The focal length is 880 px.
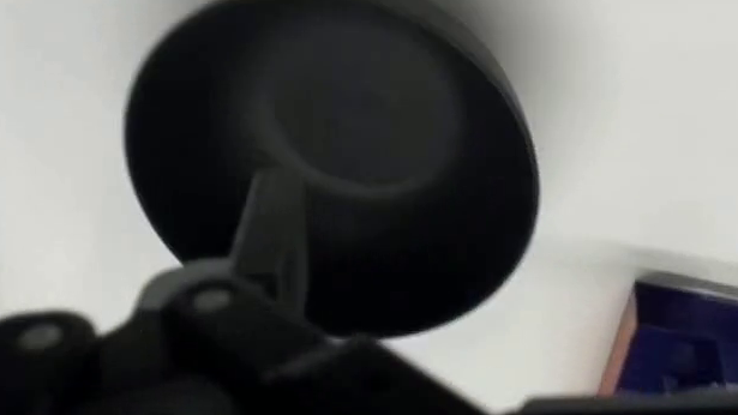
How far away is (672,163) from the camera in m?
0.408

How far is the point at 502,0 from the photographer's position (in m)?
0.394

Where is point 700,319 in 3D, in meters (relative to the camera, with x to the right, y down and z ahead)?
(0.166, 0.056, 0.433)

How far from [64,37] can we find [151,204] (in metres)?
0.118

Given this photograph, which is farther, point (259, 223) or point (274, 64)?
point (274, 64)

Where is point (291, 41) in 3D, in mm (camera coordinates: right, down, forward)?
(-36, -78, 414)

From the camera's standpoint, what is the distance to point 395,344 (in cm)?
50.2

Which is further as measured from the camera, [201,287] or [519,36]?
[519,36]

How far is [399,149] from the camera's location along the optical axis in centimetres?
43.3

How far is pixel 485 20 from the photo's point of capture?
401 millimetres

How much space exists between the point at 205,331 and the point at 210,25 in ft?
0.913

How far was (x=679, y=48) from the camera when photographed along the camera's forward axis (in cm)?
38.2

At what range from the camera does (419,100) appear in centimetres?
41.7

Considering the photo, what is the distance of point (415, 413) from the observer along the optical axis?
3.35 inches

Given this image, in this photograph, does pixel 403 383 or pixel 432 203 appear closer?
pixel 403 383

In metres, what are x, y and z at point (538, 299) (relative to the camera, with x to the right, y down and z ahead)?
(0.089, 0.048, 0.461)

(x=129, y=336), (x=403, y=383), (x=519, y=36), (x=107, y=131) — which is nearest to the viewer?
(x=403, y=383)

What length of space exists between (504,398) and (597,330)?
71 millimetres

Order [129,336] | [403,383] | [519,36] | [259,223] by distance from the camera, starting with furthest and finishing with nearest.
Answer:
[519,36], [259,223], [129,336], [403,383]

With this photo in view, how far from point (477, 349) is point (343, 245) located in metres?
0.103

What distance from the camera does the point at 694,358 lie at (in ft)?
1.430

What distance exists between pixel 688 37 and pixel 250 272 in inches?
12.24

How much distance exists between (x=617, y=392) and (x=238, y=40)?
0.854ft
